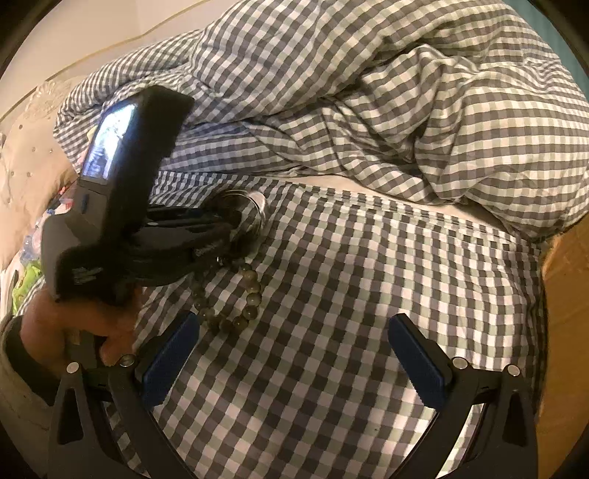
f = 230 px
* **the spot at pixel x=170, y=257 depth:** 10.2 centimeters
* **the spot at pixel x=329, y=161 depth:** 27.7 centimeters
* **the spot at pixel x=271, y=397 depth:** 13.4 centimeters
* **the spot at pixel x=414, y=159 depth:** 22.4 centimeters
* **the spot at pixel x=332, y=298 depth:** 18.0 centimeters
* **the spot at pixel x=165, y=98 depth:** 7.9 centimeters
